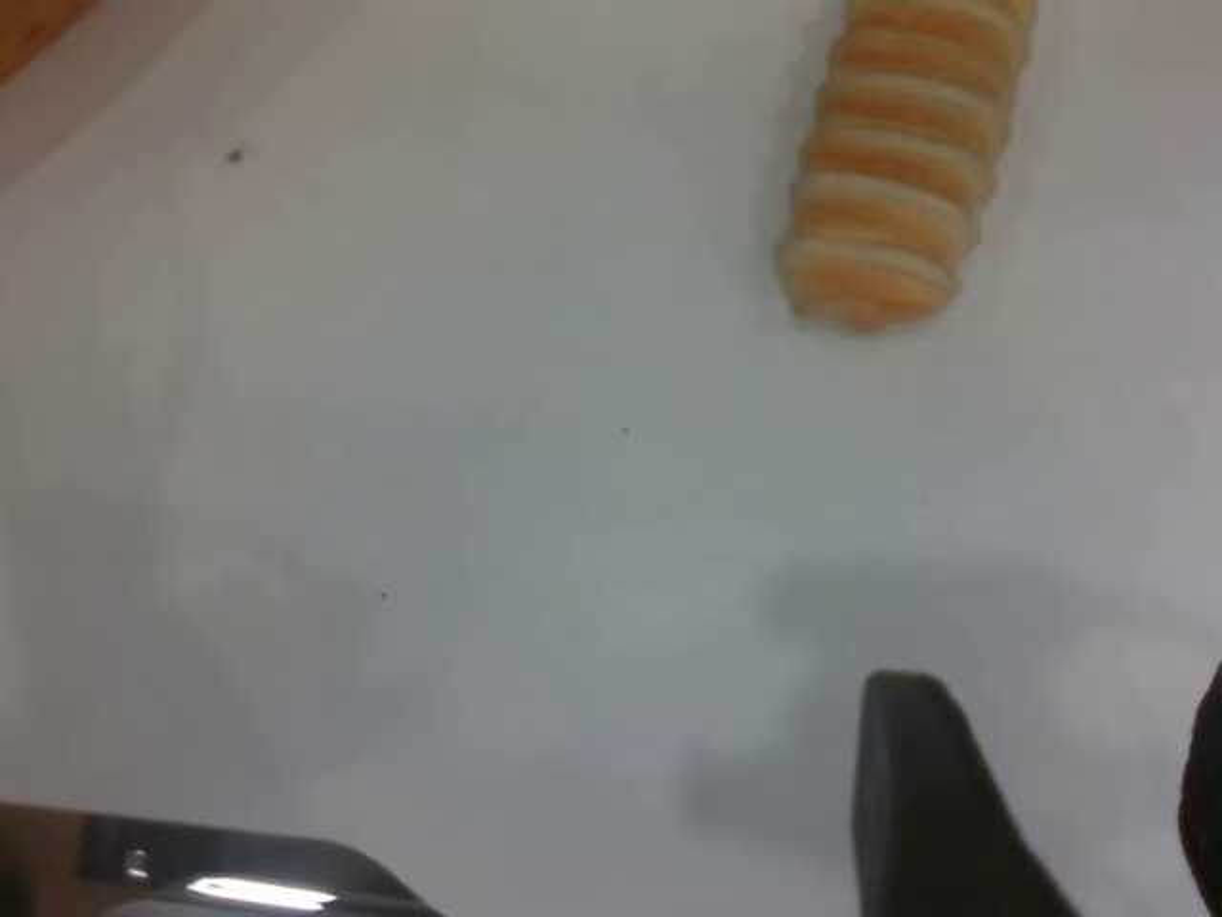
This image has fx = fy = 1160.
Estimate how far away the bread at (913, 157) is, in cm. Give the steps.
Real span ≈ 6.3 cm
Endpoints: (812, 130), (998, 180)
Span in pixels = sqrt((998 - 812)^2 + (180 - 130)^2) = 193 px
Distance from the camera = focal length * real span / span in pixels = 1160 * 6.3 / 193 = 37.9 cm
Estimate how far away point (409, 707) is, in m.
0.410
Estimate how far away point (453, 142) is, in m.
0.433
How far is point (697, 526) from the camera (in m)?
0.408
